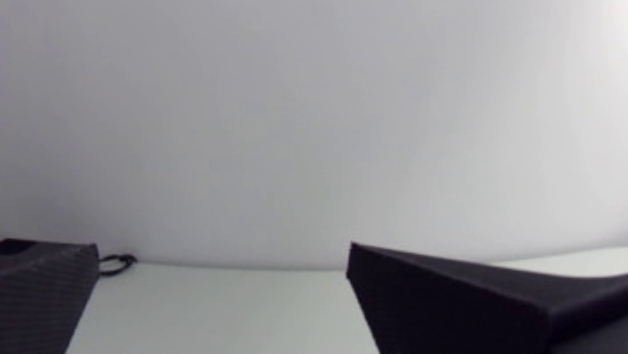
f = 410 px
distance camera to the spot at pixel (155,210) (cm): 82.8
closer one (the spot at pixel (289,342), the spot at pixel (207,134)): spot at pixel (289,342)
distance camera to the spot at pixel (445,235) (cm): 83.5
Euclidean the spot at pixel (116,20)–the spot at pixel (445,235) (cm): 83.7
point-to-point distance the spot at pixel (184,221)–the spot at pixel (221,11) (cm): 44.7
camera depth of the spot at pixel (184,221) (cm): 83.3
